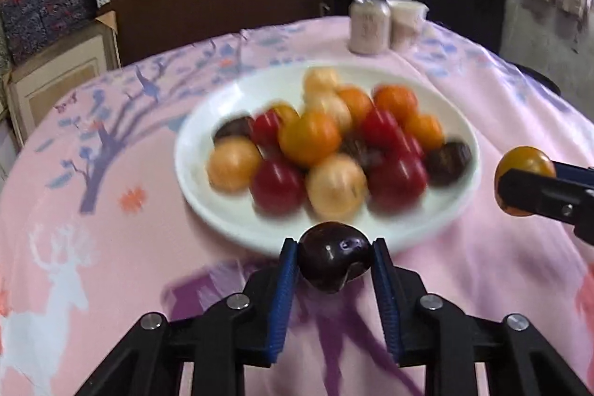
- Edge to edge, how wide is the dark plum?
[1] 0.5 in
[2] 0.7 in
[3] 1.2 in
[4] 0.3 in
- 3
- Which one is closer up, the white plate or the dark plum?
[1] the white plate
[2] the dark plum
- 2
